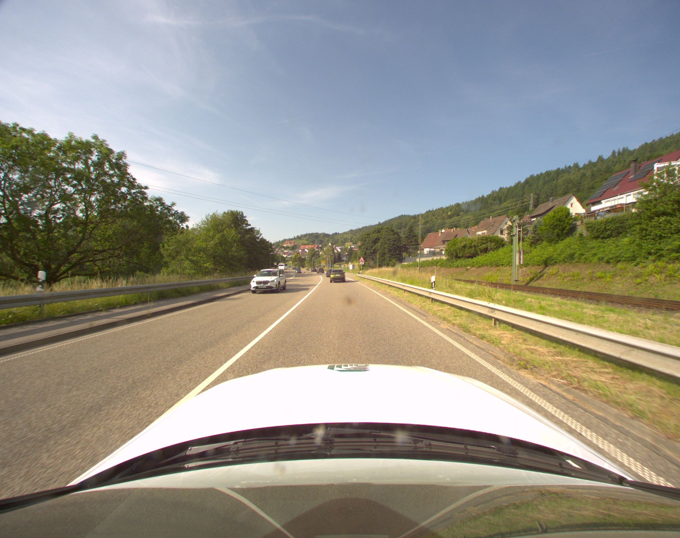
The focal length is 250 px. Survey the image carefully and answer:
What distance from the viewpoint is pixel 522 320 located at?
4641 millimetres

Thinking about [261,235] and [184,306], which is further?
[261,235]

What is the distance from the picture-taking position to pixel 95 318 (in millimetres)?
7692

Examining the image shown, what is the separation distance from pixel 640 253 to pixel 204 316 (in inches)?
1223

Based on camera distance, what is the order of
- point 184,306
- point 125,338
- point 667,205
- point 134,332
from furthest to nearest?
point 667,205, point 184,306, point 134,332, point 125,338

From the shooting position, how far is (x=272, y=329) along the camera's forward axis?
6.56 metres

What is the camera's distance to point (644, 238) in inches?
788

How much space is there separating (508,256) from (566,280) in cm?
1576

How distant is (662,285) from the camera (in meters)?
16.4

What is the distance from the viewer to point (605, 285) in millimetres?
20203

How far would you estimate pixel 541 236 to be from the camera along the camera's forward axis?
36955mm

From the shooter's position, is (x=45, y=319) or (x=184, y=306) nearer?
(x=45, y=319)

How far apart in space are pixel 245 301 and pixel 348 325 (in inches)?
312

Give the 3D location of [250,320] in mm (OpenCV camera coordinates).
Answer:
(-2869, 1588, 7714)

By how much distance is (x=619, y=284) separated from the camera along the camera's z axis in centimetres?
1915

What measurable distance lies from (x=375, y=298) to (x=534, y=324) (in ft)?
29.1

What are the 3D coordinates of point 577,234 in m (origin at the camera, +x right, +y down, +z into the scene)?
(29.58, -4.18, 32.32)

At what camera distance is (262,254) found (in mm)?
64918

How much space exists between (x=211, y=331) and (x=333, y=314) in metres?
3.64

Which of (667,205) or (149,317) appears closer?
(149,317)

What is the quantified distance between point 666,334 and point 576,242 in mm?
32443

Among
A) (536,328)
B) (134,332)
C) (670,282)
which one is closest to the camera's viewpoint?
(536,328)

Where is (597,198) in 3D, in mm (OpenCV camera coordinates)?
(41500, -11209, 41806)
